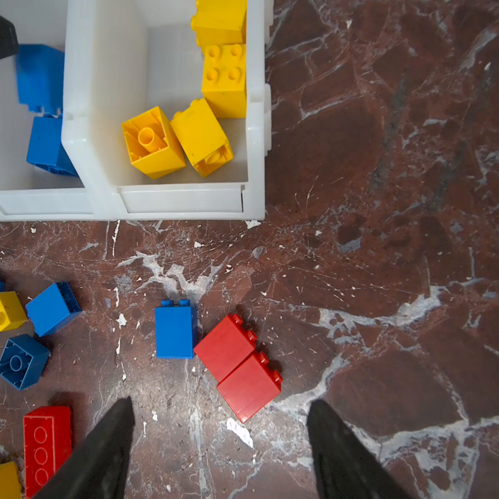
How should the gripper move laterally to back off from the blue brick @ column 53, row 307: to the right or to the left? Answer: right
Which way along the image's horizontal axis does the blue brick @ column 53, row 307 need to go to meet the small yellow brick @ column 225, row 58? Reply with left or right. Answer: right
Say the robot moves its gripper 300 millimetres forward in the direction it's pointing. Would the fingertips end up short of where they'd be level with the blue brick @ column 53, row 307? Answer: no
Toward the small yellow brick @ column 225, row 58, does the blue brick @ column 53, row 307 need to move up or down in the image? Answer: up
